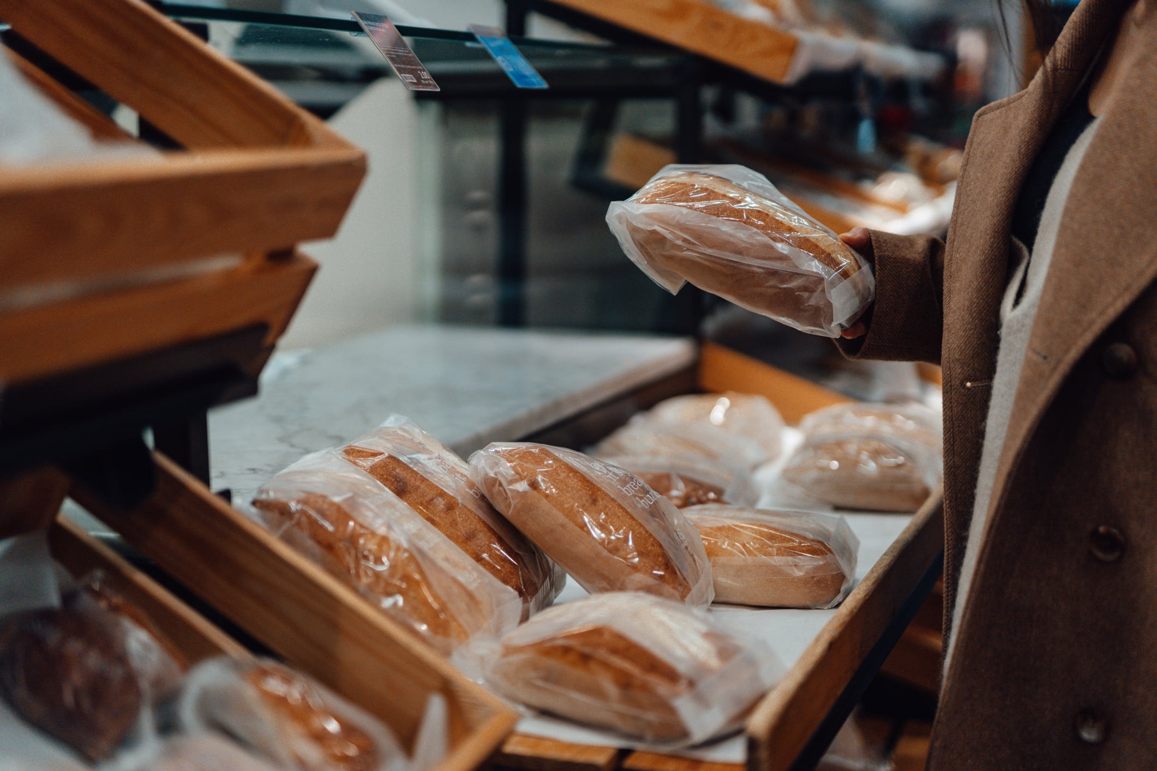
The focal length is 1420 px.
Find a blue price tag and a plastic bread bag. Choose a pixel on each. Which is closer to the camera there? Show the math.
Blue price tag: pixel (508, 56), depth ≈ 156.1 cm
Plastic bread bag: pixel (632, 668), depth ≈ 111.0 cm
Comparison: 111.0 < 156.1
Answer: plastic bread bag
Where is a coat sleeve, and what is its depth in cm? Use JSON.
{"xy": [904, 301], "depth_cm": 147.2}
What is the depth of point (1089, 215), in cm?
117.4
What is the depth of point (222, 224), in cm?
92.5
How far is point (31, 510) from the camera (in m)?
1.124
